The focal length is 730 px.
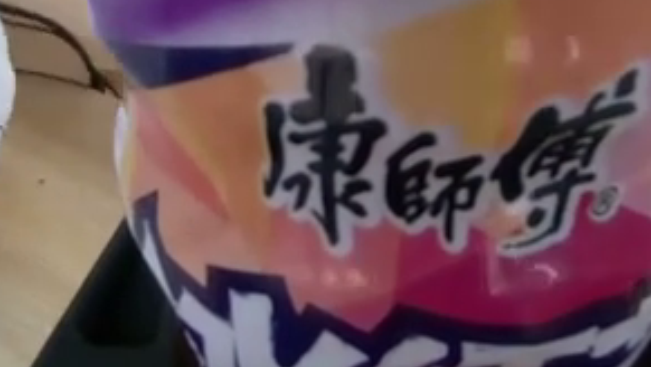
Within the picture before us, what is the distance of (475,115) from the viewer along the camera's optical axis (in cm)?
5.4

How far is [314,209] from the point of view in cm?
5.9

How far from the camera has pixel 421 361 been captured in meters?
0.07

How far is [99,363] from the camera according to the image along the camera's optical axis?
0.258 feet

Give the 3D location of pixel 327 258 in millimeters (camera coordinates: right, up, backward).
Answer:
(0, -6, -61)

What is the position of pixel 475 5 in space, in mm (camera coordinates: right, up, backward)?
(10, 12, -50)

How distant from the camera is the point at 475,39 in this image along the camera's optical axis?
51 mm

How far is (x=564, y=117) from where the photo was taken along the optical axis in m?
0.06

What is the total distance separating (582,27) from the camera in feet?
0.17

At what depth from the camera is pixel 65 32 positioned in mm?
530

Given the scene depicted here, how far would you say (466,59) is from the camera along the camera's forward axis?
0.05 meters

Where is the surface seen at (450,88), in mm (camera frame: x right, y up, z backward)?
(9, 7, -53)
